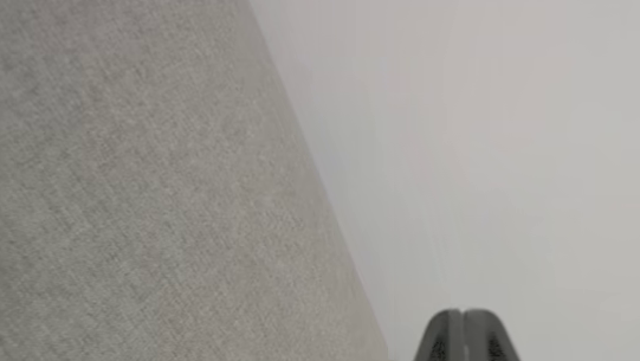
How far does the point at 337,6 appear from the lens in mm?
590

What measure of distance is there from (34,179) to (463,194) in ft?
1.581

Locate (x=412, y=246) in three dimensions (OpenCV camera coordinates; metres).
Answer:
(0.106, 0.076, 0.680)

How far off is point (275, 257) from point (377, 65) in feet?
1.054

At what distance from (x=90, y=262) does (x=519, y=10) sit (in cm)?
44.5

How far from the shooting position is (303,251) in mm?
374

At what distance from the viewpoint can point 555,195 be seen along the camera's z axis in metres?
0.592

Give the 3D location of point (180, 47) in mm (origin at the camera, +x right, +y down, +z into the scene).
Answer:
(-64, -63, 314)

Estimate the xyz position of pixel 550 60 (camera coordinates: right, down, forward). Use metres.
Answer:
(0.217, -0.117, 0.539)

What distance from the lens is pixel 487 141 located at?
1.952ft

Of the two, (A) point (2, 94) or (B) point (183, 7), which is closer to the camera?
(A) point (2, 94)

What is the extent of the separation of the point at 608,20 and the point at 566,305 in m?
0.327

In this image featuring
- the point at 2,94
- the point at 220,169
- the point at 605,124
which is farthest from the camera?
the point at 605,124

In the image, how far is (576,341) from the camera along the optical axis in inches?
25.80

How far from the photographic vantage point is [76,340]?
0.686 feet

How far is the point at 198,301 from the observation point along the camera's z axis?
266 mm

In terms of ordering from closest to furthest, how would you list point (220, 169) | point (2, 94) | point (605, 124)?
point (2, 94) → point (220, 169) → point (605, 124)

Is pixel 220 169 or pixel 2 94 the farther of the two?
pixel 220 169

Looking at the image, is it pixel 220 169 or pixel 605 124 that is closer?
pixel 220 169

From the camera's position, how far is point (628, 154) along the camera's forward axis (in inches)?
21.41

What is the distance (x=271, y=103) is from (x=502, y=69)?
0.877ft

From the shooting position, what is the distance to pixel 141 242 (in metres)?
0.247

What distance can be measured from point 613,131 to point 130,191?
18.31 inches
